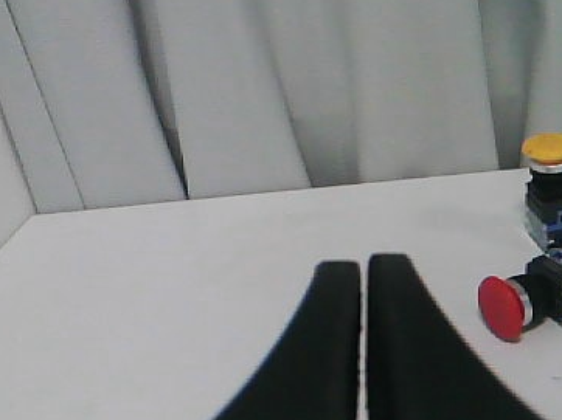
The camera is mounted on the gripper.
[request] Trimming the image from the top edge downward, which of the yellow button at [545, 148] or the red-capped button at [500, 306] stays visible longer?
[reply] the red-capped button
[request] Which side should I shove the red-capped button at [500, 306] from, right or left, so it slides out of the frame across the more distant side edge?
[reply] right
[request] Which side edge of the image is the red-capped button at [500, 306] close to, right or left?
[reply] right
